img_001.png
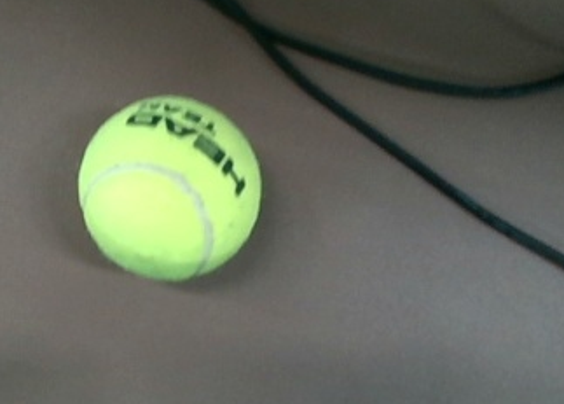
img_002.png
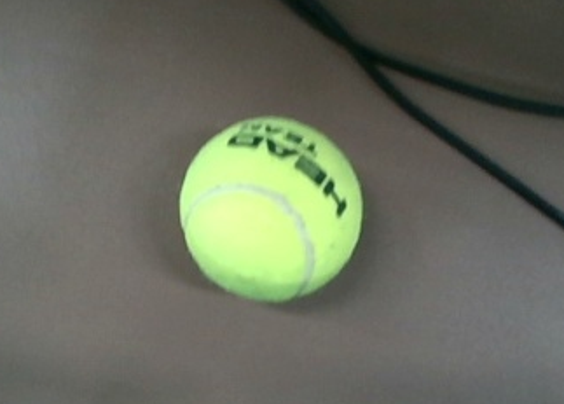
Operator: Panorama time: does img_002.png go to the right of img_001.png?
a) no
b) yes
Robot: a) no
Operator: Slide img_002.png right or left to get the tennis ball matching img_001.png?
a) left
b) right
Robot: a) left
